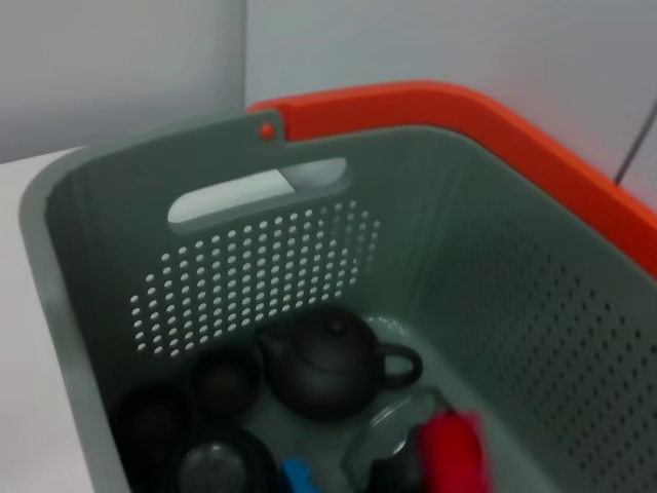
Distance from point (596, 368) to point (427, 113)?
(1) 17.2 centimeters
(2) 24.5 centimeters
(1) 17.2 centimeters
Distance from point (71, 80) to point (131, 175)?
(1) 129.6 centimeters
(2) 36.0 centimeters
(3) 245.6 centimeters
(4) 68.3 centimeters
(2) 36.0 centimeters
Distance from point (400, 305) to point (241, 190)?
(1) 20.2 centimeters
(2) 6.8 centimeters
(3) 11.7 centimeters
(1) 20.2 centimeters
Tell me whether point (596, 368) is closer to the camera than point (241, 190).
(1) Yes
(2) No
(1) Yes
